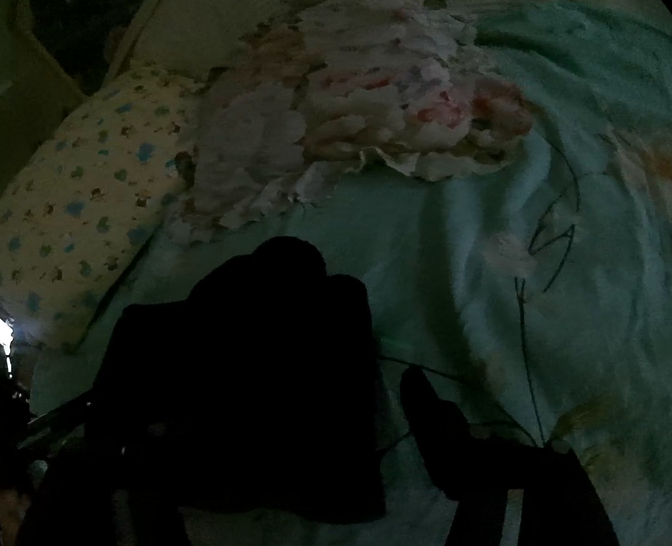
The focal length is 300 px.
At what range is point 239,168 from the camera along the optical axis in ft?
1.065

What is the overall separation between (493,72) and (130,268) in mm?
581

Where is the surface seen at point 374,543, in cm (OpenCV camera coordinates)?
(2.0, 12.3, 9.5)

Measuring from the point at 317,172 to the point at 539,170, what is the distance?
7.76 inches

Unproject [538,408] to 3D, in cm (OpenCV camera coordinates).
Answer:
(8.6, 5.4, 9.5)

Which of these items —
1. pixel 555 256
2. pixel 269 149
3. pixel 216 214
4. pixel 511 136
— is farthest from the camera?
pixel 216 214

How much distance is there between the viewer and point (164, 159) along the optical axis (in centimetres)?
39.9

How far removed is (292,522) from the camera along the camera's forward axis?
0.117 m

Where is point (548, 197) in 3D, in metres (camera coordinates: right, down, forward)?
(0.135, -0.050, 0.151)

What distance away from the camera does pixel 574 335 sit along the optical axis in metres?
0.103

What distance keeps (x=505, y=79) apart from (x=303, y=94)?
19.4cm

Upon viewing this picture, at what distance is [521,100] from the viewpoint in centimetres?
19.0

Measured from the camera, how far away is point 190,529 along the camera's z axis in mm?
129

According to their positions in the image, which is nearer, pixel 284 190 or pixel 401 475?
pixel 401 475

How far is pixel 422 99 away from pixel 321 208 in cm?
13.1

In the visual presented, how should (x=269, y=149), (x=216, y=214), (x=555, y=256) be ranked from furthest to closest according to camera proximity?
1. (x=216, y=214)
2. (x=269, y=149)
3. (x=555, y=256)

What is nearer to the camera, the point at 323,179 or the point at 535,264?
the point at 535,264

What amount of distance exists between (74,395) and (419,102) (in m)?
0.559

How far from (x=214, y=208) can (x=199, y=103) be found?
0.206 meters

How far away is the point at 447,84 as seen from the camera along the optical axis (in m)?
0.208

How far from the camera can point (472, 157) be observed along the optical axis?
198mm

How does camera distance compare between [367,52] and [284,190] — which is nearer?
[367,52]

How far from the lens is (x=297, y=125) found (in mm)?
265
